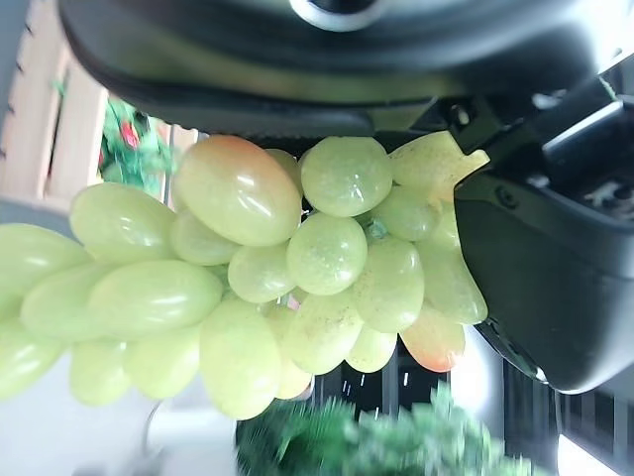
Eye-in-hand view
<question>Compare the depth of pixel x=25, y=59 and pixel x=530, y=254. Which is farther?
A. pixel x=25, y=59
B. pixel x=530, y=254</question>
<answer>A. pixel x=25, y=59</answer>
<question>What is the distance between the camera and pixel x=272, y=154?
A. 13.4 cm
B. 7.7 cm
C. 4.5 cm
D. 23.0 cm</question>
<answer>B. 7.7 cm</answer>
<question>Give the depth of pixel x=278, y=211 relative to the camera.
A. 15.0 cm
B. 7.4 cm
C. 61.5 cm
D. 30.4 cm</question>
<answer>B. 7.4 cm</answer>
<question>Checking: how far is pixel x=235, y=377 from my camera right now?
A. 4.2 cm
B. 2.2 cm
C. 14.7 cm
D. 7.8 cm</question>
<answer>D. 7.8 cm</answer>
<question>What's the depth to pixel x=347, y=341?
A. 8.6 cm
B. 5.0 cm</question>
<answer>A. 8.6 cm</answer>
